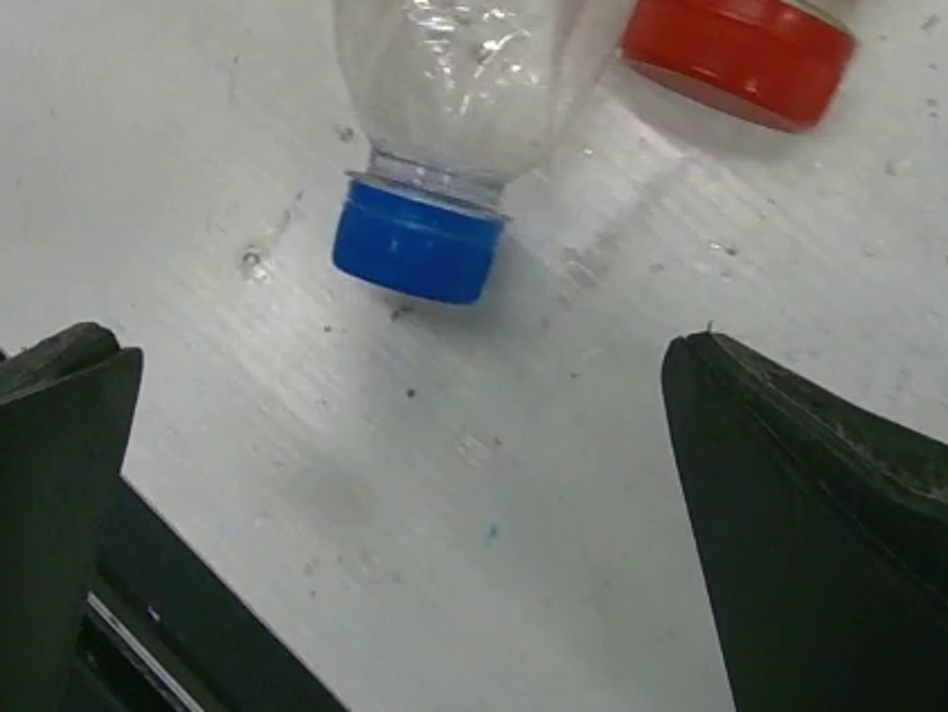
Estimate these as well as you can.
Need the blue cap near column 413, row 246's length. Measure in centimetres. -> 2.9cm or so.
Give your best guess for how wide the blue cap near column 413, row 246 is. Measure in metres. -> The blue cap near column 413, row 246: about 0.017m.
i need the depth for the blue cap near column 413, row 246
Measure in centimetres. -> I'd estimate 17.4cm.
